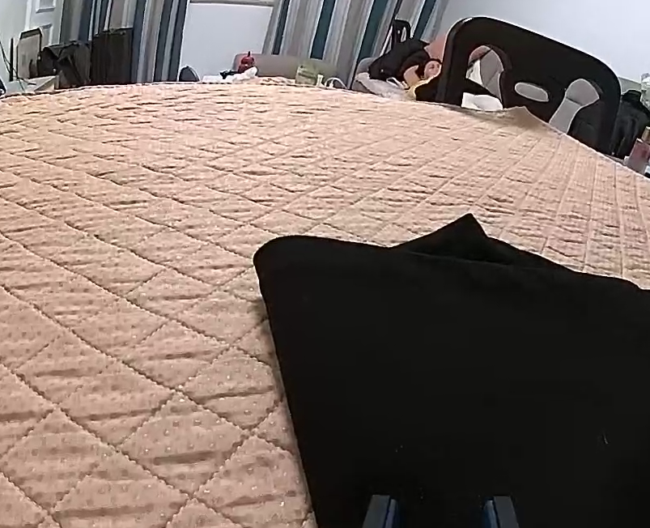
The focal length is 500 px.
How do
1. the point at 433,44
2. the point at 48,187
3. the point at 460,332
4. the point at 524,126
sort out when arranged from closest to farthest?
1. the point at 460,332
2. the point at 48,187
3. the point at 524,126
4. the point at 433,44

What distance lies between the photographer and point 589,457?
137 millimetres

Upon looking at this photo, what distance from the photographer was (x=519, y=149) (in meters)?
0.595

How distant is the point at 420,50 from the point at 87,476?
3635mm

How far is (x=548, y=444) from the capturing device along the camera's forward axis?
14.2 centimetres

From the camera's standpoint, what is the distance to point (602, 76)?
843 mm

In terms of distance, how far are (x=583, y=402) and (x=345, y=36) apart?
4.424m

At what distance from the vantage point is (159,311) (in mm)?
200

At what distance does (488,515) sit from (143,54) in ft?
14.158

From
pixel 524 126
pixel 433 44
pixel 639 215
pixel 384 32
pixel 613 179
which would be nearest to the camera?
pixel 639 215

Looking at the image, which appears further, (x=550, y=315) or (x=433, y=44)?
(x=433, y=44)

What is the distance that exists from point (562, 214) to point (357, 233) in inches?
8.48

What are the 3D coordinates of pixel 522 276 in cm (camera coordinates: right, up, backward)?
(9.4, -0.4, -22.8)

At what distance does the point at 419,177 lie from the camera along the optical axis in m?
0.395

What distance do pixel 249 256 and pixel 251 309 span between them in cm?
4.7

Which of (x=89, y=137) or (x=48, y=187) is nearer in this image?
(x=48, y=187)

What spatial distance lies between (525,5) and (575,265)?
357.2 cm

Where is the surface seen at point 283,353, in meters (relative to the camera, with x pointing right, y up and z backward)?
(-0.014, -0.030, -0.170)

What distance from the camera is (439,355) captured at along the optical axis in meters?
0.174

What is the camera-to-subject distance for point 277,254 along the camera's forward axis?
0.211 metres

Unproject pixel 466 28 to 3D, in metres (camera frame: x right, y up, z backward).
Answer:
(0.211, 0.412, -0.765)

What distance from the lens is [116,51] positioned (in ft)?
10.939

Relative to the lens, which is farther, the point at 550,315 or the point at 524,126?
the point at 524,126
